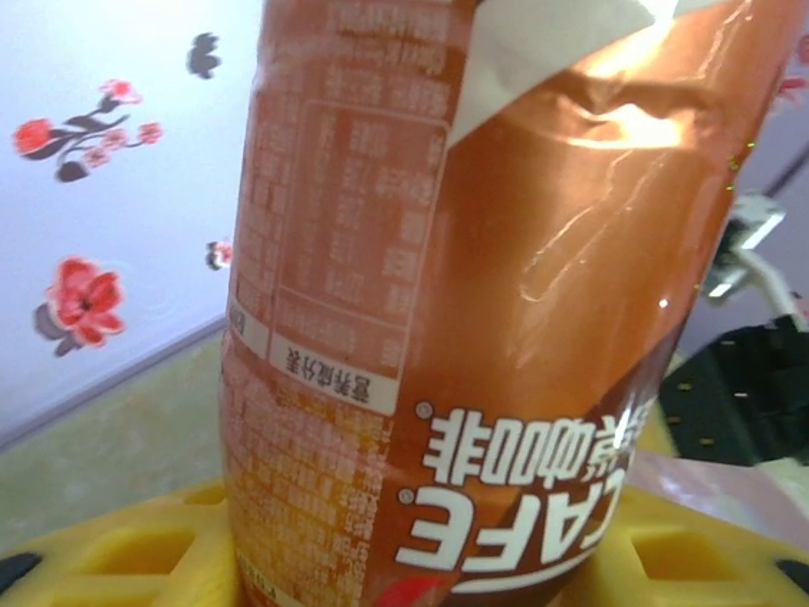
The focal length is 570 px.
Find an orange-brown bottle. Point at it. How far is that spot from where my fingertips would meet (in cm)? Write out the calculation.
Where the fingertips would meet: at (401, 464), depth ≈ 9.5 cm
Orange-brown bottle: at (502, 133), depth ≈ 4.9 cm
Forward = object depth − fingertip depth = 4.9 − 9.5 = -4.6 cm
Right of the fingertips ≈ 0.8 cm
Down from the fingertips ≈ -4.3 cm
Total distance = √(forward² + right² + down²) = √((-4.6)² + 0.8² + (-4.3)²) = 6.3 cm
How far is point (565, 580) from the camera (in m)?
0.062
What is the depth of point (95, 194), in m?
0.524
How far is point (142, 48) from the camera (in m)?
0.486
